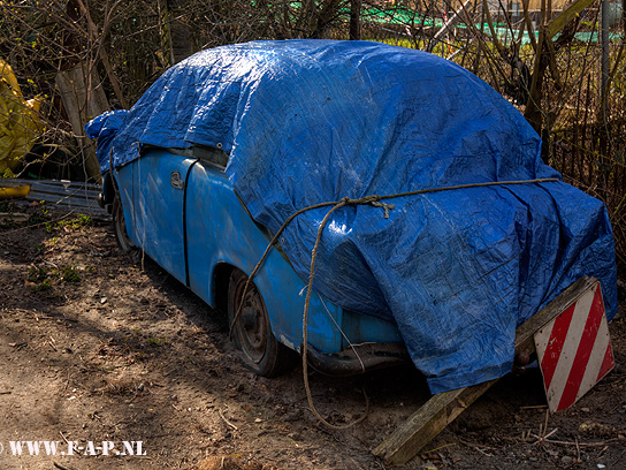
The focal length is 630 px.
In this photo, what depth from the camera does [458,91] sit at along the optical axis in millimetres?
3878

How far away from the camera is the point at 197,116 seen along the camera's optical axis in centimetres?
429

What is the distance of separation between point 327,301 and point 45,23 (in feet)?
20.4

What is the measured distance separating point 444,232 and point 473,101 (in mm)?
1150

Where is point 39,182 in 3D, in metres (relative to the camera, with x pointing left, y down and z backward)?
(3.49, -0.67, -8.07)

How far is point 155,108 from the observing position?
4.97 metres

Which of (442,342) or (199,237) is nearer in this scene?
(442,342)

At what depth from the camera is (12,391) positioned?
381cm

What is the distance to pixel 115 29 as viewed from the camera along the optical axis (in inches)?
364

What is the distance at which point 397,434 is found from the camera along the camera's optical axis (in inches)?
121

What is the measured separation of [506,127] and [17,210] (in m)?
5.82

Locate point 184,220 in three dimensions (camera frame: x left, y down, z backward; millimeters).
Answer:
(895, -100, -4406)

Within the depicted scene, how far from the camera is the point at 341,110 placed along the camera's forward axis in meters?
3.67

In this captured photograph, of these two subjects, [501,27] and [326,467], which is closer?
[326,467]

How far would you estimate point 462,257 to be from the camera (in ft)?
10.3

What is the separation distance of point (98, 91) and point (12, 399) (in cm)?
511

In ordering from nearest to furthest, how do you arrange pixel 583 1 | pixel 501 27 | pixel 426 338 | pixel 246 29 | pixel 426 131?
pixel 426 338 < pixel 426 131 < pixel 583 1 < pixel 501 27 < pixel 246 29

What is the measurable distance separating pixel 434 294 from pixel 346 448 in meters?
0.92

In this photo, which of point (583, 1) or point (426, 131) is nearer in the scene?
point (426, 131)

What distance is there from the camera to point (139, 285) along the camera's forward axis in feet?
18.2

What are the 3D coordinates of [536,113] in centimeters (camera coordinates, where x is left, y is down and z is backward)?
(-195, -106, -550)

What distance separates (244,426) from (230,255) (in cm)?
103

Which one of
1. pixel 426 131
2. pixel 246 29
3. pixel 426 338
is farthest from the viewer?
pixel 246 29
